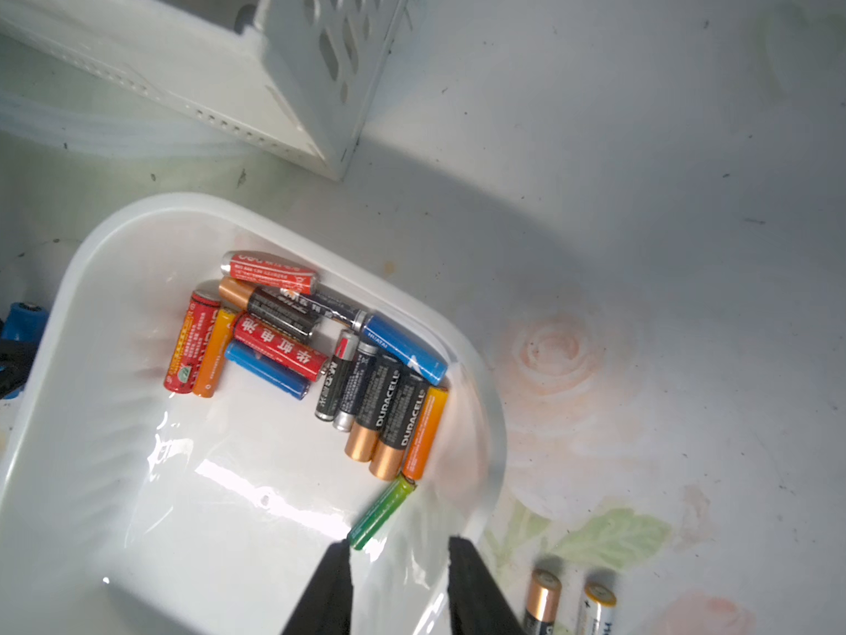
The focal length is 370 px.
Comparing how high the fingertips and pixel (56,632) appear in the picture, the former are higher.
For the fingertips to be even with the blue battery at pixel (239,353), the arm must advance 0.098 meters.
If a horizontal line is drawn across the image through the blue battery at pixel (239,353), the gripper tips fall below it.
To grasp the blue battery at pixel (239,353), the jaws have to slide left.
